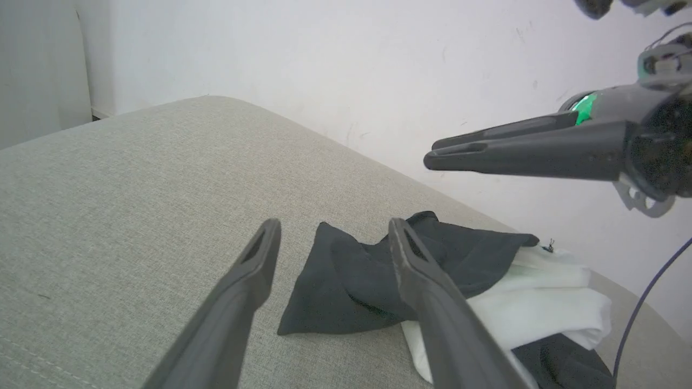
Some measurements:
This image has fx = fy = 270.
Which is nearer to the camera, would you say: the point at <412, 63> or the point at <609, 125>? Tell me briefly. That would be the point at <609, 125>.
Please verify whether the lens is less than 35 centimetres from the point at <457, 272>. Yes.
What is the depth value of the point at <481, 299>? A rough figure will do. Tell me briefly. 20 centimetres from the camera.
Checking: how far is the point at <115, 338> from my camera right now? A rough figure will do. Tell me briefly. 17 centimetres, roughly.
Looking at this photo, what's the depth of the point at <533, 329>? A rough figure will do. Tell me briefly. I'd estimate 17 centimetres.
